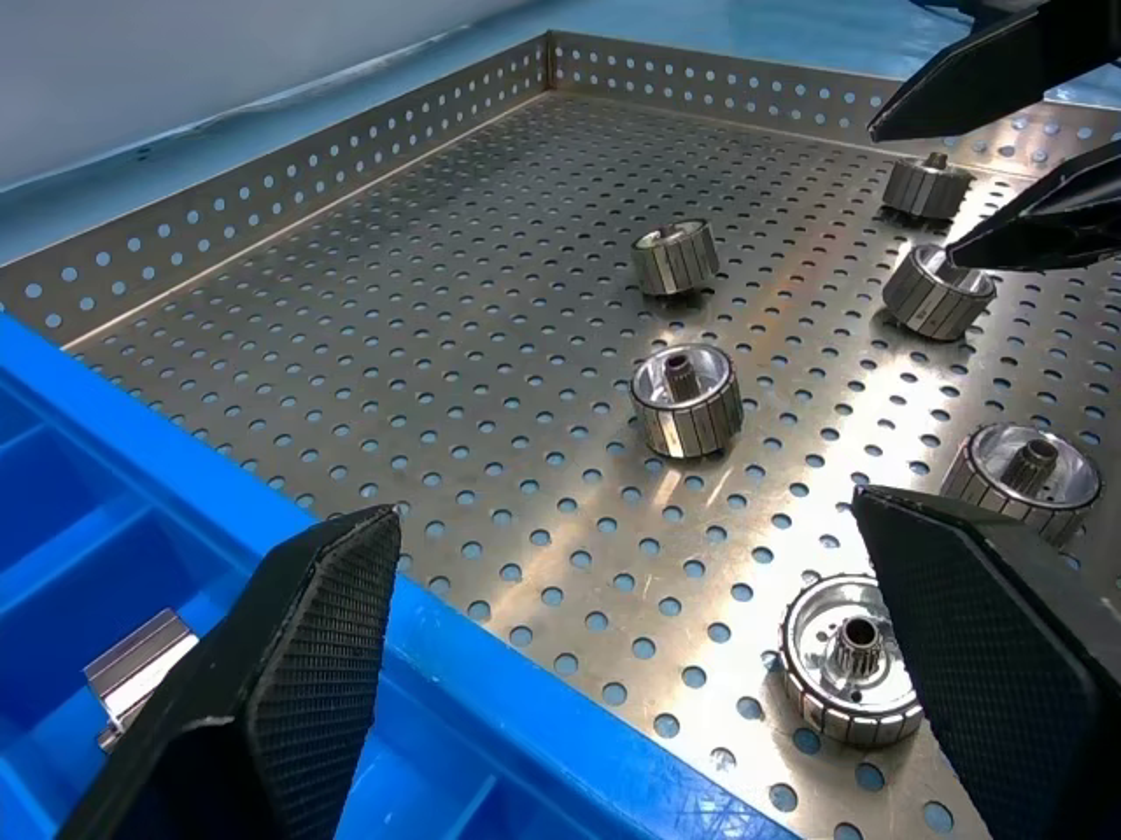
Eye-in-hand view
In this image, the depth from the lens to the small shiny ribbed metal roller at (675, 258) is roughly 12 inches.
